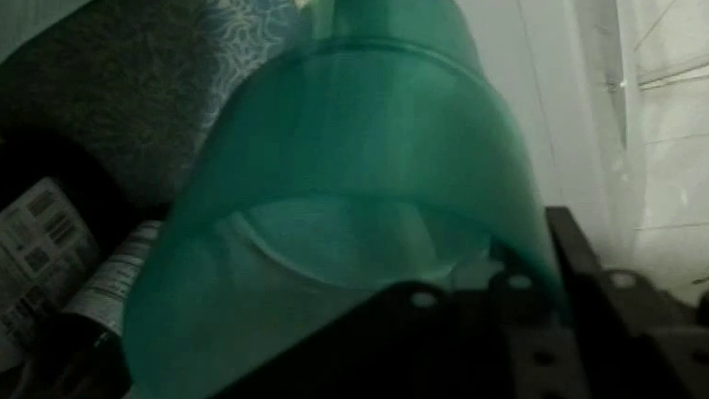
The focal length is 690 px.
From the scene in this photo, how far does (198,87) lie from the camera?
1.019ft

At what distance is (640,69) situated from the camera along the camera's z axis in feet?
1.990

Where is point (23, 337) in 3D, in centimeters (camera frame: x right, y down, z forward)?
(-15.3, 6.4, 33.2)

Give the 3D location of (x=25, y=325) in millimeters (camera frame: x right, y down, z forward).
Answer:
(-152, 58, 333)

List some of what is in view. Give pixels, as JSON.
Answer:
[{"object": "teal tumbler", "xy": [361, 115]}]

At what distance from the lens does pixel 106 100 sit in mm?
335

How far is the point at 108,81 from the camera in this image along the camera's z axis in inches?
12.85

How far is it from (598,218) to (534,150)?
0.060 metres

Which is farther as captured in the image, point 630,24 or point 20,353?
point 630,24

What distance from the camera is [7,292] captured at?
0.326 metres

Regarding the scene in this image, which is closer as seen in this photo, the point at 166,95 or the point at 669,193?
the point at 166,95

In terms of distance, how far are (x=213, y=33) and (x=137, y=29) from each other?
0.037m

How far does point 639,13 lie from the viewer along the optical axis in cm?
57.5

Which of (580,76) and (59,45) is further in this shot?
(580,76)

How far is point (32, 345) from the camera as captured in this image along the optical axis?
0.335m

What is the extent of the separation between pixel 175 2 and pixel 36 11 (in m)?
0.076

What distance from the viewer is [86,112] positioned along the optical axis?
1.132 ft

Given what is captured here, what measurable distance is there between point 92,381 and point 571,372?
10.48 inches
